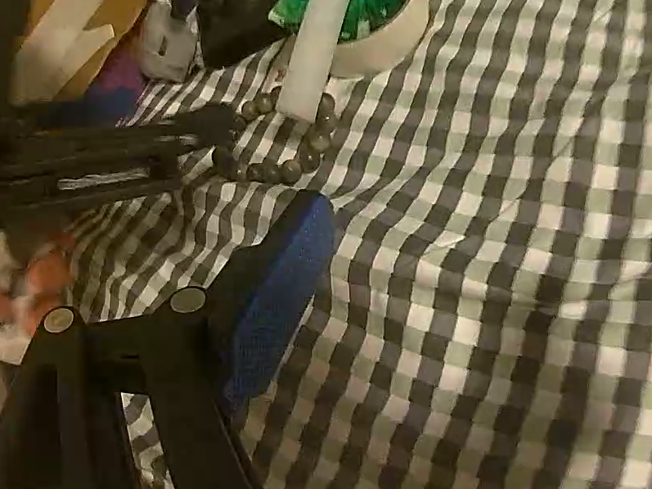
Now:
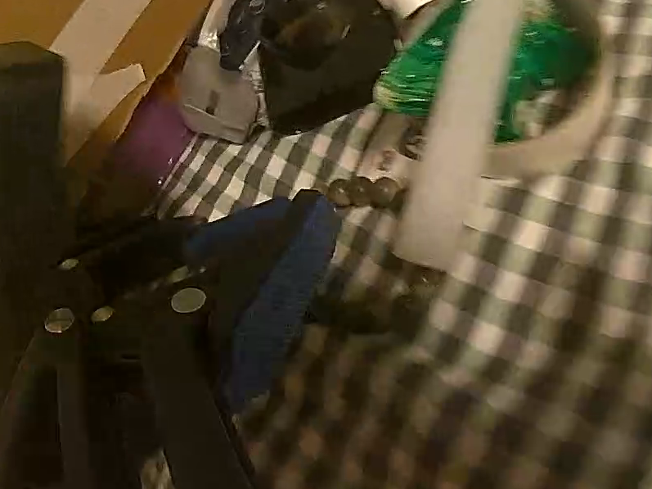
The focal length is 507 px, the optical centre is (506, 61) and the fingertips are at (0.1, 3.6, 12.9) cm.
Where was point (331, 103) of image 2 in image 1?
[246, 42]
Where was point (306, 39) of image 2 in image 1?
out of view
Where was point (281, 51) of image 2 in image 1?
[212, 6]
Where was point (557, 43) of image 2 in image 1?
out of view
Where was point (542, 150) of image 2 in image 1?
[374, 50]
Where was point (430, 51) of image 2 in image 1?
out of view
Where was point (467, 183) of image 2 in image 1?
[319, 65]
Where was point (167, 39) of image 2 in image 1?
[130, 9]
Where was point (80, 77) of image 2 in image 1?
[68, 30]
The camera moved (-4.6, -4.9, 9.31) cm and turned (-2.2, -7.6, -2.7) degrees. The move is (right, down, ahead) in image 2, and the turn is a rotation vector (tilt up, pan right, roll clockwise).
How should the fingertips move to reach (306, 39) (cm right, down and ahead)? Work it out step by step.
Same point in image 1: out of view, so can't triangulate
Estimated depth ≈ 21.6 cm
Right of the camera ≈ -9.0 cm
Down from the camera ≈ -1.0 cm
Offset = (right, down, depth) - fingertips = (-9.0, -1.0, 21.6) - (0.1, 3.6, 12.9) = (-9.1, -4.6, 8.7) cm
Between the fingers? no
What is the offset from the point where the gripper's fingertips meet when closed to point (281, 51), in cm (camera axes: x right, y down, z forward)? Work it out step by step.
Same point in image 1: (212, 6)
Lens distortion: too large to triangulate
Estimated depth ≈ 21.8 cm
Right of the camera ≈ -10.4 cm
Down from the camera ≈ -0.5 cm
Offset = (right, down, depth) - fingertips = (-10.4, -0.5, 21.8) - (0.1, 3.6, 12.9) = (-10.5, -4.1, 8.9) cm
Between the fingers? no
